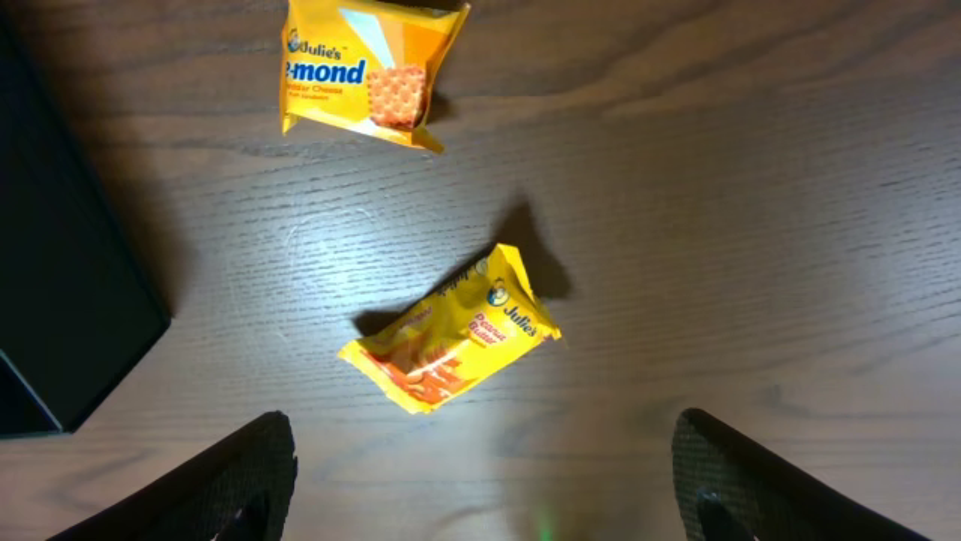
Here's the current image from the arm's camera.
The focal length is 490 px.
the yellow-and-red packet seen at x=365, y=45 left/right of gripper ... Left
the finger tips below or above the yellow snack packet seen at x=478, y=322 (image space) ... Below
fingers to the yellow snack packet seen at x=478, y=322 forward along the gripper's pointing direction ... 13 cm
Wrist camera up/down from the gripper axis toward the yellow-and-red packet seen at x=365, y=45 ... Up
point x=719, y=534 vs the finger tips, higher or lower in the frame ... Lower
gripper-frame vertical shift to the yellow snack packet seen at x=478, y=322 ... 5 cm down
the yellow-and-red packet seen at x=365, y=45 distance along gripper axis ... 13 cm
